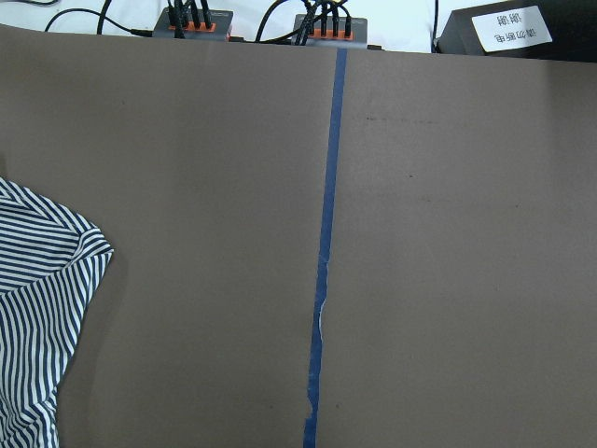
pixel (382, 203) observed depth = 403 millimetres.
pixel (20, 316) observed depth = 379 millimetres.
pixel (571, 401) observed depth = 356 millimetres.
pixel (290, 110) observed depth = 430 millimetres.
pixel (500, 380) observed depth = 361 millimetres.
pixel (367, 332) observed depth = 373 millimetres.
